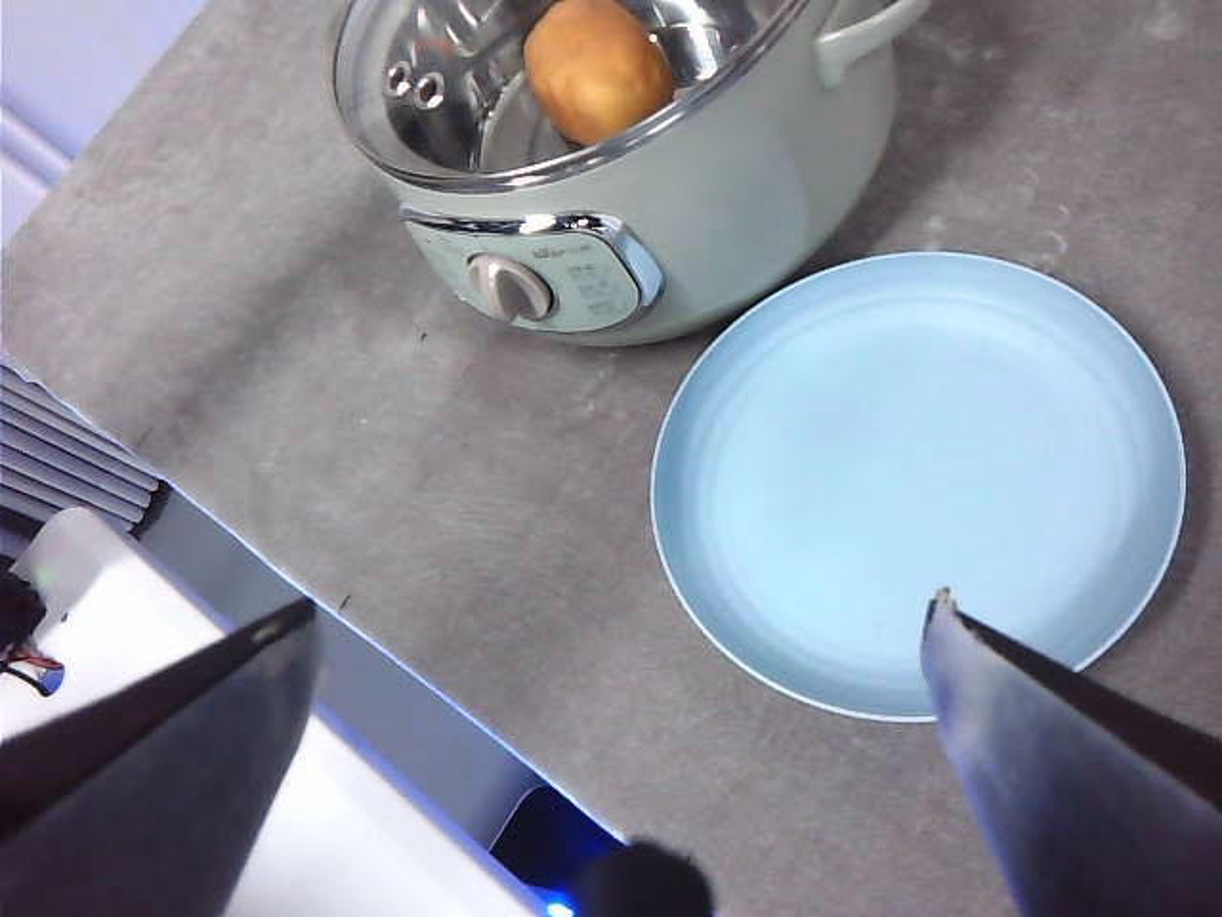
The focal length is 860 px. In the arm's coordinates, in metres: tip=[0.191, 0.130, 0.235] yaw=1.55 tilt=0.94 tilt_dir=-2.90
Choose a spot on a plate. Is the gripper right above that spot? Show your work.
Plate: pixel (917, 480)
Going straight down, the gripper lands at: (822, 816)
Offset right in the picture ≈ 0.053 m
Offset up in the picture ≈ 0.125 m
Picture right, in the arm's axes = (cos(yaw), sin(yaw)) = (cos(1.55), sin(1.55)) = (0.021, 1.000)
Picture up, in the arm's axes = (-sin(yaw), cos(yaw)) = (-1.000, 0.021)
Move = offset right × picture right + offset up × picture up = 0.053 × (0.021, 1.000) + 0.125 × (-1.000, 0.021) = (-0.124, 0.056) m
New position = tip + move = (0.191, 0.130) + (-0.124, 0.056) = (0.067, 0.186) m
Distance to move = √((-0.124)² + 0.056²) = 0.136 m
Lined up (within 0.02 m)? 0.136 ≥ 0.02, so no
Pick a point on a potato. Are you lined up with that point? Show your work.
Potato: pixel (596, 65)
Going straight down, the gripper lands at: (822, 816)
Offset right in the picture ≈ -0.053 m
Offset up in the picture ≈ 0.301 m
Picture right, in the arm's axes = (cos(yaw), sin(yaw)) = (cos(1.55), sin(1.55)) = (0.021, 1.000)
Picture up, in the arm's axes = (-sin(yaw), cos(yaw)) = (-1.000, 0.021)
Move = offset right × picture right + offset up × picture up = -0.053 × (0.021, 1.000) + 0.301 × (-1.000, 0.021) = (-0.302, -0.047) m
New position = tip + move = (0.191, 0.130) + (-0.302, -0.047) = (-0.111, 0.083) m
Distance to move = √((-0.302)² + (-0.047)²) = 0.306 m
Lined up (within 0.02 m)? 0.306 ≥ 0.02, so no
